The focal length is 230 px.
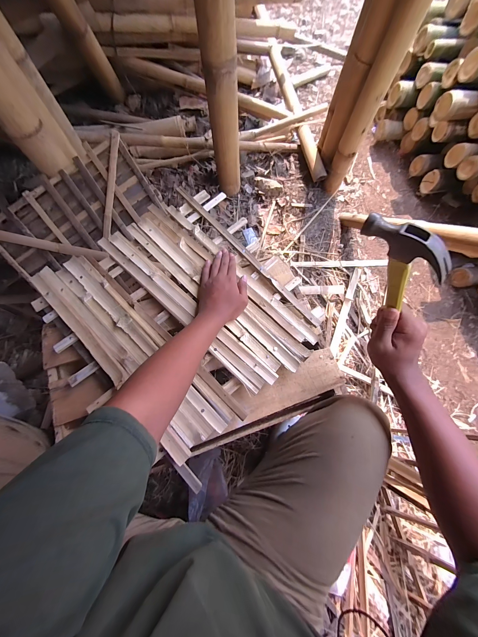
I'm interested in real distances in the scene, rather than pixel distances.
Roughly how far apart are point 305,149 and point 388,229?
3.462ft

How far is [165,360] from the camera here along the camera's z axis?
32.3cm

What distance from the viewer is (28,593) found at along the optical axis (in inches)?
5.46

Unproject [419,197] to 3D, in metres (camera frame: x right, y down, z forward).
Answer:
(0.909, -0.612, 1.160)

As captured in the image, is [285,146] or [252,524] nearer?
[252,524]

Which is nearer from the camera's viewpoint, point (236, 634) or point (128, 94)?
point (236, 634)

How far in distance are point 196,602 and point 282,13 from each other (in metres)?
2.83

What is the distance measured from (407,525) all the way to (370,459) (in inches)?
24.19

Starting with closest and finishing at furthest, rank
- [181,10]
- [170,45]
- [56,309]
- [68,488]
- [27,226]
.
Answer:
[68,488] → [56,309] → [27,226] → [181,10] → [170,45]

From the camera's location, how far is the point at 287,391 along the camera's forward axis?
0.48m

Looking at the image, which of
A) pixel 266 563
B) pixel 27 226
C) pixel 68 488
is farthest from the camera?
pixel 27 226

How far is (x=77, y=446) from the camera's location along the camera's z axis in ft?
0.67

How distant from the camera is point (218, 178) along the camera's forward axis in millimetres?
983

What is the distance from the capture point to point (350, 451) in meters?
0.36

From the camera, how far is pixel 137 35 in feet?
3.18

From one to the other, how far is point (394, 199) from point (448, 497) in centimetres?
126.9

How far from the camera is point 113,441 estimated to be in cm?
22.2

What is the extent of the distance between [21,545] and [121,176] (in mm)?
846

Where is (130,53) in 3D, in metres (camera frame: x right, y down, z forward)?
(-0.481, -1.172, 1.010)

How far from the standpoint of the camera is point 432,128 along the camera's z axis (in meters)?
1.02

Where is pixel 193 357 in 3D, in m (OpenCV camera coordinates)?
(-0.072, 0.061, 0.362)

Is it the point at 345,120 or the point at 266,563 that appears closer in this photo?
the point at 266,563

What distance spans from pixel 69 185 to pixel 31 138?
12.2 cm
